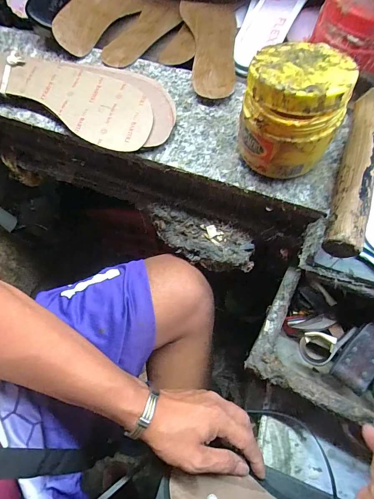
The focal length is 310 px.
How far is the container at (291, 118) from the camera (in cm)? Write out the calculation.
Edge pixels: (296, 41), (296, 177)
True size ≈ 13.7 cm
Size in the image = 177 − 41 = 136 px
Depth = focal length × true size ÷ size in the image = 310 × 13.7 ÷ 136 = 31.2 cm
